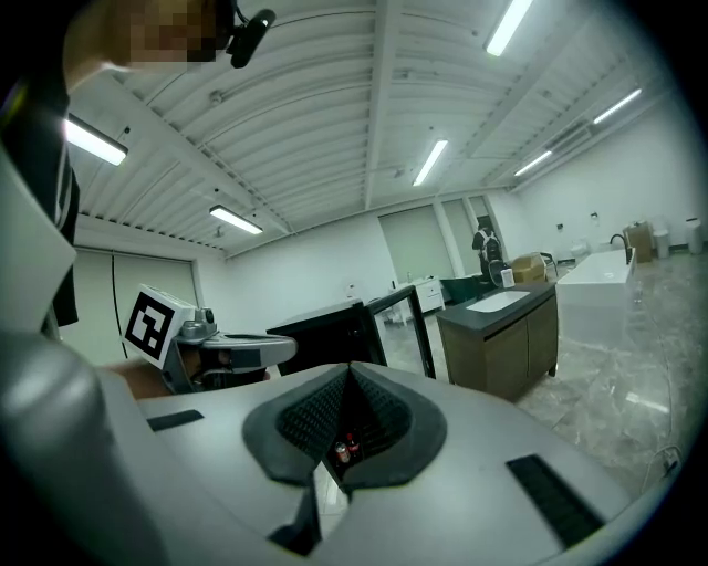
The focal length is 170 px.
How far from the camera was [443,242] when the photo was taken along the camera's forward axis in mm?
3921

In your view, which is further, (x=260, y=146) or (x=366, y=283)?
(x=366, y=283)

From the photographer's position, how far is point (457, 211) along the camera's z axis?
12.967 ft

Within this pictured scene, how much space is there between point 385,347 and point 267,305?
385.0cm

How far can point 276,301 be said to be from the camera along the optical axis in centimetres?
372.7

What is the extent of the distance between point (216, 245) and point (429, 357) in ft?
15.32

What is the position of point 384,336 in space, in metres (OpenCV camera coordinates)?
(0.110, 0.194, 0.559)

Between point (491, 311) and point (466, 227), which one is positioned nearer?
point (491, 311)

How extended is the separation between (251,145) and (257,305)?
3.37 meters

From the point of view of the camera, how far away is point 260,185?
2.09m

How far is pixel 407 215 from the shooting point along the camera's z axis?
12.972 ft

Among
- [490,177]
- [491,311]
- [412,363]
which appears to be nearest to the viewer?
[412,363]

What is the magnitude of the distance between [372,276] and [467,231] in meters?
2.94

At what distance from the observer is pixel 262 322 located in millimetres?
3694

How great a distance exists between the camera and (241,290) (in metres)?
3.74

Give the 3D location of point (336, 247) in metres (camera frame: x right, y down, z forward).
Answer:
(-0.362, -0.778, 3.794)

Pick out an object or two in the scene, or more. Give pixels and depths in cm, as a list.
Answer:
- fridge (326,331): 61.7 cm

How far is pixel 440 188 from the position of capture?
11.465 feet
